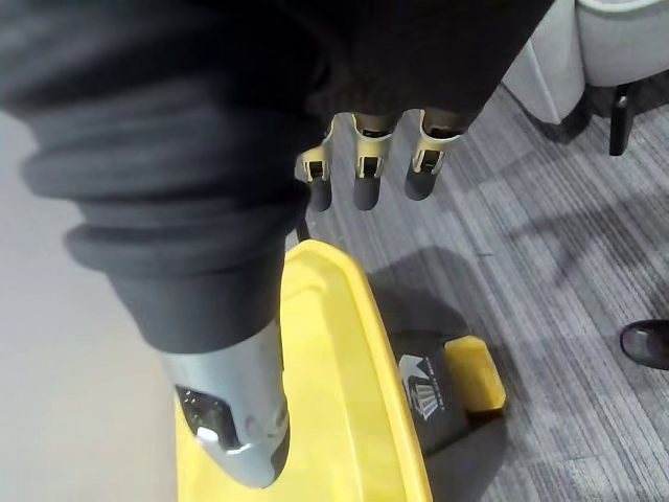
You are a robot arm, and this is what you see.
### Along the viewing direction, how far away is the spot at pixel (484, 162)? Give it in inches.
approximately 25.6in

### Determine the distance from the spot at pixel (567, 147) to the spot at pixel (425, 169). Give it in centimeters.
approximately 57.8cm

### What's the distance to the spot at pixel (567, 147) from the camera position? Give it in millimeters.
approximately 560mm

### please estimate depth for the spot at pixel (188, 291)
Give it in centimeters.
approximately 4.8cm

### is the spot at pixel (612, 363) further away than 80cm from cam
nope

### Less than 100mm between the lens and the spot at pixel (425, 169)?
nope

